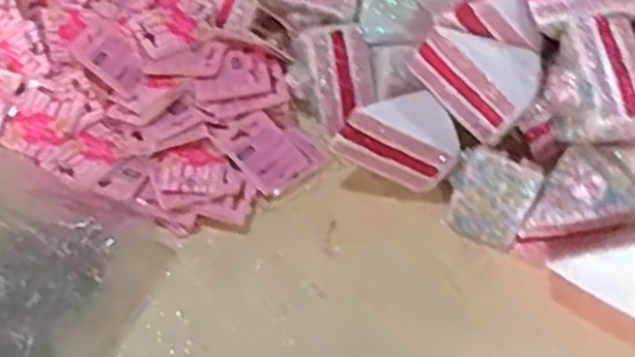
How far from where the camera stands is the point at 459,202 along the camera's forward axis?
57.2 centimetres

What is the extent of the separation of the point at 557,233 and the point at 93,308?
333mm

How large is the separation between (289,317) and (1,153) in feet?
0.845

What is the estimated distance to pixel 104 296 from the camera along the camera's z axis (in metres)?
0.540

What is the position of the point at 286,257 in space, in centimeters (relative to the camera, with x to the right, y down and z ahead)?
(-2.3, 5.9, 57.3)

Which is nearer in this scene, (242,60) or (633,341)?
(633,341)

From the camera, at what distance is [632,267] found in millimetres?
515

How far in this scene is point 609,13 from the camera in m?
0.582

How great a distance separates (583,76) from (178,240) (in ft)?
1.038

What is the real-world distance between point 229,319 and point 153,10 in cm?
27.7

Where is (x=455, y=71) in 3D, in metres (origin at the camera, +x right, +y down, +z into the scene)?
(0.102, -0.079, 0.569)

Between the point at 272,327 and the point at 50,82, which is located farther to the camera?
the point at 50,82

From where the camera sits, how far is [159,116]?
23.65 inches

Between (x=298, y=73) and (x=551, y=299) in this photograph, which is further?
(x=298, y=73)

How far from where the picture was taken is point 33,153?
0.592m

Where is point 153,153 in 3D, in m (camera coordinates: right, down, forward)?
(-0.126, -0.019, 0.586)

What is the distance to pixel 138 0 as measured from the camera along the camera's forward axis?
0.658 meters

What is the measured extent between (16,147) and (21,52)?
0.262 ft

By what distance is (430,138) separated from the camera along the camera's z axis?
22.83 inches

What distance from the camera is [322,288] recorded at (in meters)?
0.564

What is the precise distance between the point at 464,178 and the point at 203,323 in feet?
0.710
